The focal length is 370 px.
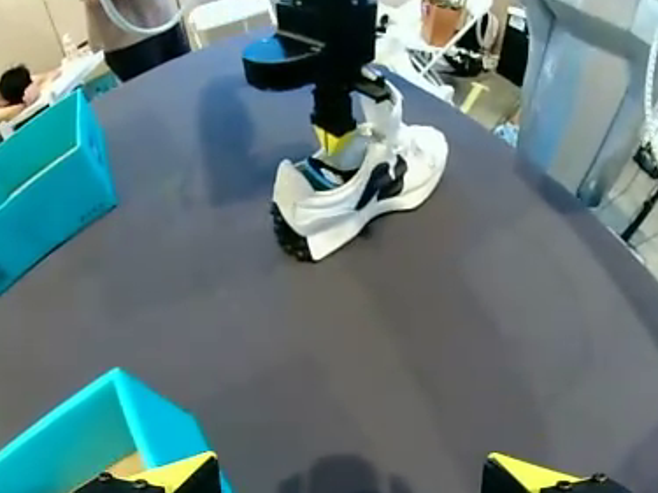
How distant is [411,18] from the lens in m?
2.003

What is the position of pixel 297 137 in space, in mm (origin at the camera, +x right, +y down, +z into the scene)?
(-56, -193, 636)

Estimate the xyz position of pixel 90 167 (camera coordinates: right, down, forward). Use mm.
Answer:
(-380, -145, 501)

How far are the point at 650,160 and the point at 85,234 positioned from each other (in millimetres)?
2984

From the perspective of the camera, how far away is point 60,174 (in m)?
0.468

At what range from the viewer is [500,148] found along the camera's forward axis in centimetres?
59.8

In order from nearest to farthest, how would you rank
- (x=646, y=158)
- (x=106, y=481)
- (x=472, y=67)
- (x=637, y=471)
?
(x=106, y=481)
(x=637, y=471)
(x=646, y=158)
(x=472, y=67)

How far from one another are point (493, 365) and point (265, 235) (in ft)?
1.073

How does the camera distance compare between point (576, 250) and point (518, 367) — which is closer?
point (518, 367)

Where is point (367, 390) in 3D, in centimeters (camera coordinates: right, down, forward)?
(3.8, 14.4, 35.3)

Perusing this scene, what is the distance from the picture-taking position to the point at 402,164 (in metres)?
0.467

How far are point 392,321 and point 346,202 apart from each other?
0.478 feet

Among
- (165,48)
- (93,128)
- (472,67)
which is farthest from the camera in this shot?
(472,67)

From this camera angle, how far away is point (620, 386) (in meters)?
0.321

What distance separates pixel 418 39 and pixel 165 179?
178.7 cm

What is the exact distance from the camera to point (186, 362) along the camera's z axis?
0.386 metres

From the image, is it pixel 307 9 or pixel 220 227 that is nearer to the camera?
pixel 307 9

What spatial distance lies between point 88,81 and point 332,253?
7.684 ft

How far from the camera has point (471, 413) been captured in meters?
0.328

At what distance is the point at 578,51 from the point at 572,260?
1.696 ft

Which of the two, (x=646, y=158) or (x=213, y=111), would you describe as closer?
(x=213, y=111)

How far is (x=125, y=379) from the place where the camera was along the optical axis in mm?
237

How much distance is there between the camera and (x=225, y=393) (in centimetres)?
36.1
